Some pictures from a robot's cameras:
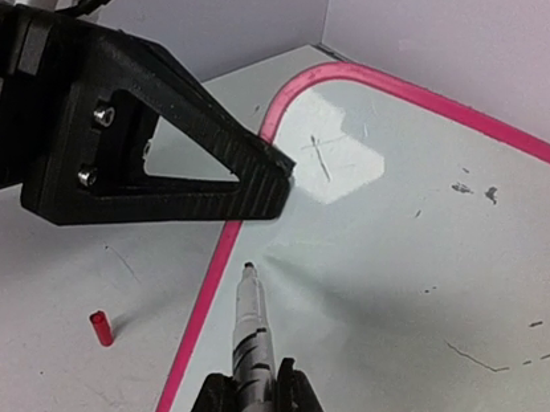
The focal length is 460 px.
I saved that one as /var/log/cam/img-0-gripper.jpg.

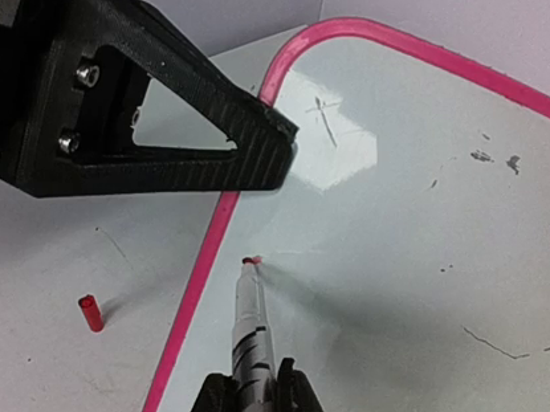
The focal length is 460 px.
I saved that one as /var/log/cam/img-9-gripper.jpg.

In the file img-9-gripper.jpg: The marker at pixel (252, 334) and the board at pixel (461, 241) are 6.6 centimetres apart.
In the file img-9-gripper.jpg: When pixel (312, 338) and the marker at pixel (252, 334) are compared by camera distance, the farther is pixel (312, 338).
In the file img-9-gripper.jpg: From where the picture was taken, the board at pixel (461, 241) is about 12.8 centimetres away.
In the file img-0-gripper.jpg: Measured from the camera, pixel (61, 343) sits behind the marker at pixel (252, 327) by 22.6 centimetres.
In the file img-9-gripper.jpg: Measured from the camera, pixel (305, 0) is 69.9 centimetres away.
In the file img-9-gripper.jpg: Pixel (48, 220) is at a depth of 39.6 centimetres.
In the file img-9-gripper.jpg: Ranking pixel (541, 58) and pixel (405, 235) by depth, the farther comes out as pixel (541, 58).
